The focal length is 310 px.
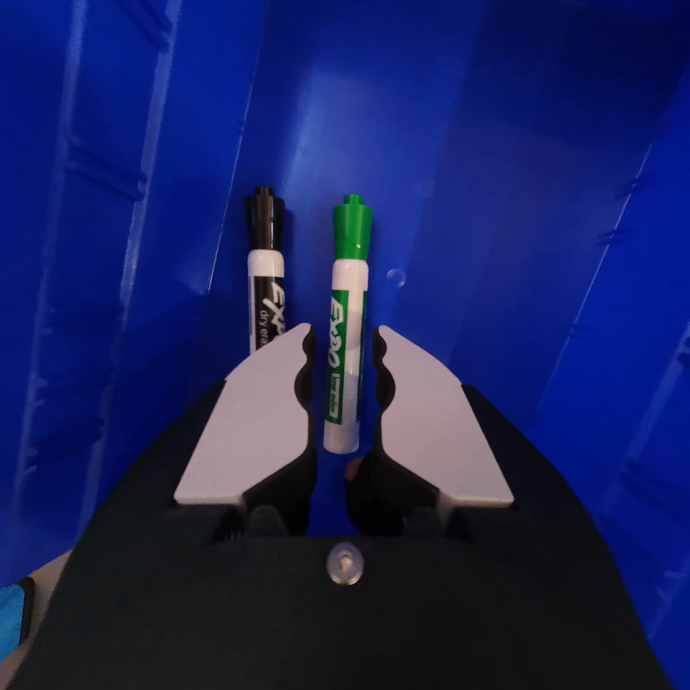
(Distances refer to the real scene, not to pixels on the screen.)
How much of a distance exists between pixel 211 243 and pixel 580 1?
193 millimetres

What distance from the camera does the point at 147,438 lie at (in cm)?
14.7

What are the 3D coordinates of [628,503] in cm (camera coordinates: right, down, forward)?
(10.1, 5.7, 10.8)

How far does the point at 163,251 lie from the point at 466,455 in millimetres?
130

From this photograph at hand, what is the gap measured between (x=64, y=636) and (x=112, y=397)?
0.311 feet

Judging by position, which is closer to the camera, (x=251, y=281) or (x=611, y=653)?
(x=611, y=653)

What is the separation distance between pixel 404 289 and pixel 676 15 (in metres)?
0.155

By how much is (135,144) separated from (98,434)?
0.106 m

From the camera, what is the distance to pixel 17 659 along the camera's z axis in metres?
0.206

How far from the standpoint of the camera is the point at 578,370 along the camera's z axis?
0.472 feet

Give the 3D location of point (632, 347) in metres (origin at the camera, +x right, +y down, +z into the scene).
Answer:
(0.114, 0.001, 0.122)

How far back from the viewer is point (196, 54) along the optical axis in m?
0.112

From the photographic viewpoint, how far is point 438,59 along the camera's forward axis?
14.1 centimetres

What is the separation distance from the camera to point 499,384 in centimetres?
15.9

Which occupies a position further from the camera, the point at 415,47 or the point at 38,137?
the point at 415,47

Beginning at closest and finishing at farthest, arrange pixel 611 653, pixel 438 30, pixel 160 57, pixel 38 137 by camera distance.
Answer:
pixel 611 653 → pixel 38 137 → pixel 160 57 → pixel 438 30

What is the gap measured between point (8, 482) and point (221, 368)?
87 mm

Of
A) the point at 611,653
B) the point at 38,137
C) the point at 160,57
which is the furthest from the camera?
the point at 160,57

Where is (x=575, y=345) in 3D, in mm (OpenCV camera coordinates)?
(112, 1, 149)

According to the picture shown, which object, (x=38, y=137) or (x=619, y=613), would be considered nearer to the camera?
(x=619, y=613)

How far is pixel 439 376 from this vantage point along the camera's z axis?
3.84 inches

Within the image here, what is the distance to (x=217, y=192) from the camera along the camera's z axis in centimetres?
14.4

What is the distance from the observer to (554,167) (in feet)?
0.471
